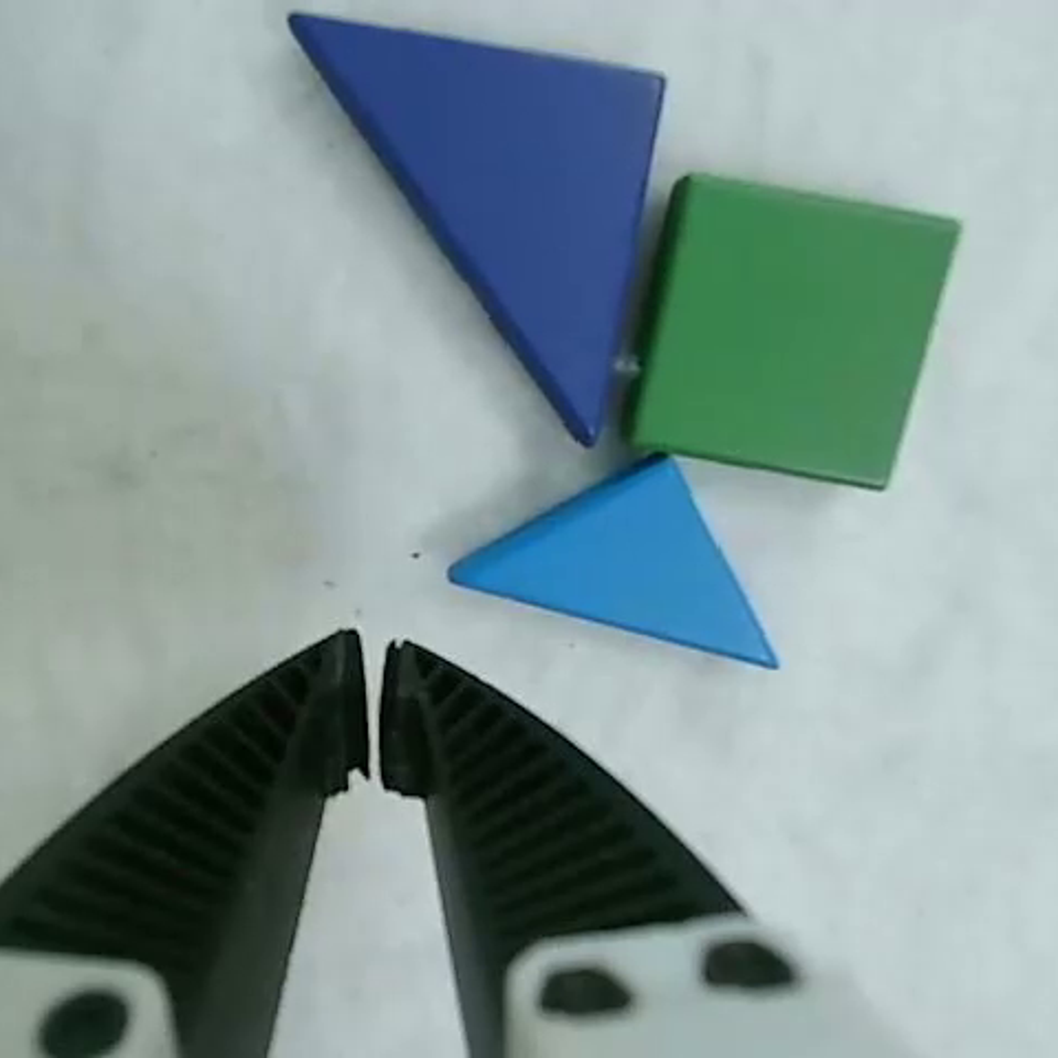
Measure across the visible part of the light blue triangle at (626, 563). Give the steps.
Physical size ≈ 2.4 cm
Edges: (610, 625), (655, 456)
Size in pixels = √((655 − 610)² + (625 − 456)²) = 175 px
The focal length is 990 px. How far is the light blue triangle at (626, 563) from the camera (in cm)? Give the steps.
Distance = focal length × physical size ÷ size in pixels = 990 × 2.4 ÷ 175 = 13.6 cm
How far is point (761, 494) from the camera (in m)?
0.14
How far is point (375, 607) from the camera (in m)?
0.15
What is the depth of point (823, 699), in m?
0.15
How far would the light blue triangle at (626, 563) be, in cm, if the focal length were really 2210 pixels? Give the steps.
Distance = focal length × physical size ÷ size in pixels = 2210 × 2.4 ÷ 175 = 30.3 cm
